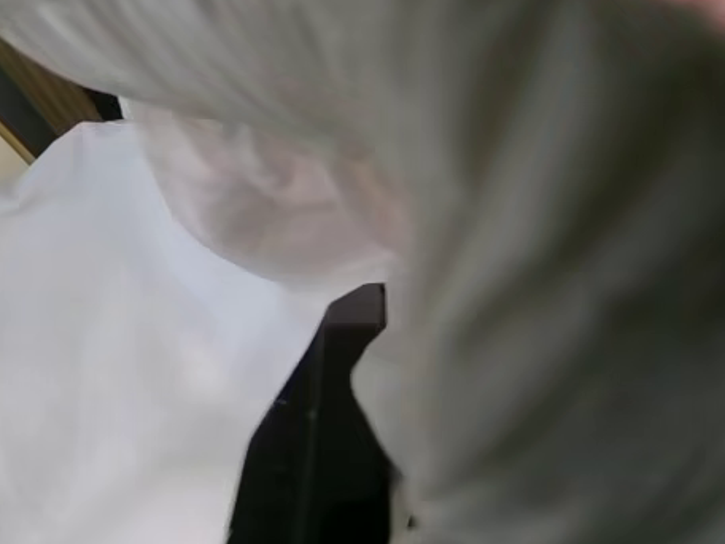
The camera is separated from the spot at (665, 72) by 0.075 m.
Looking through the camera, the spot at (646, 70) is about 0.075 m away.
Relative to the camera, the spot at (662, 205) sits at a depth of 0.076 m.
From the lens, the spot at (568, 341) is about 0.072 m away.
